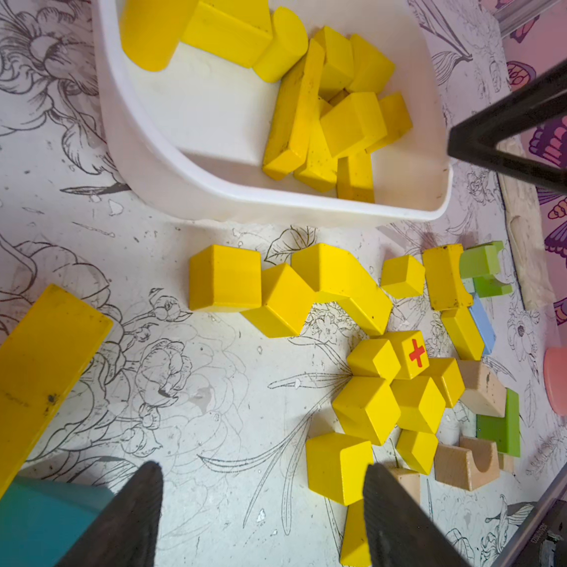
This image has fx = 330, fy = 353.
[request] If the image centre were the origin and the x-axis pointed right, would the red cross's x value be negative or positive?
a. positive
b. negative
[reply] a
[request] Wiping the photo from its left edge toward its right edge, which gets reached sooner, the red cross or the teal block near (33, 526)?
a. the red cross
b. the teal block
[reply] b
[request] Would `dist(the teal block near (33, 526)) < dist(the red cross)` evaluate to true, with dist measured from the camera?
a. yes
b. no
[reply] a
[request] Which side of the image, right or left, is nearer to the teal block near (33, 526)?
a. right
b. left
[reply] b
